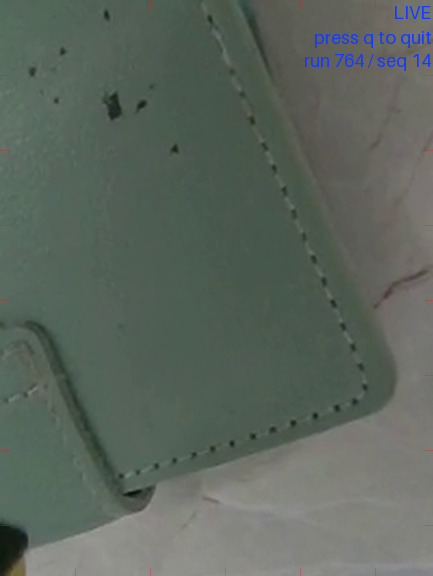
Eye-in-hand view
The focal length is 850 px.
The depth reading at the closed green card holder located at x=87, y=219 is 11.3 centimetres.
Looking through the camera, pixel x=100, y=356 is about 12.0 centimetres away.
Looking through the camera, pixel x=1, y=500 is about 13.3 centimetres away.
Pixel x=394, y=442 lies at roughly 13.2 centimetres from the camera.
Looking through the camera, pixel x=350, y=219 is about 12.2 centimetres away.
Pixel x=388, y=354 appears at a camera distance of 10.8 centimetres.
